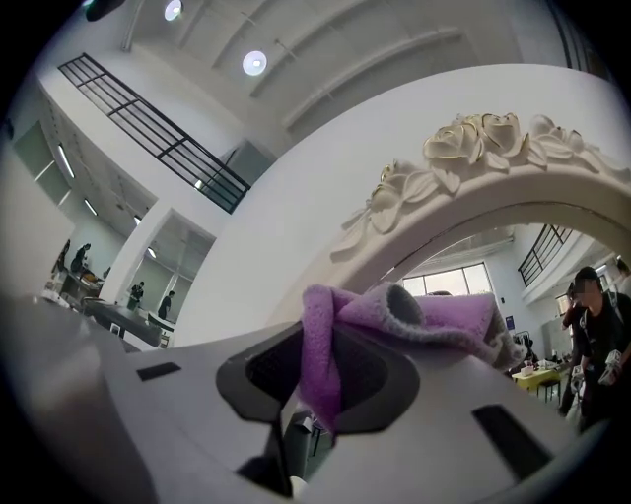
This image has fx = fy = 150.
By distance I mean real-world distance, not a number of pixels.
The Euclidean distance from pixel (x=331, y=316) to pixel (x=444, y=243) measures 12 centimeters.
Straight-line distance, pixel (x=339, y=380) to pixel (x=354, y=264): 9 centimeters.
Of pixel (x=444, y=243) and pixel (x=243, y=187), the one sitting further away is pixel (x=243, y=187).
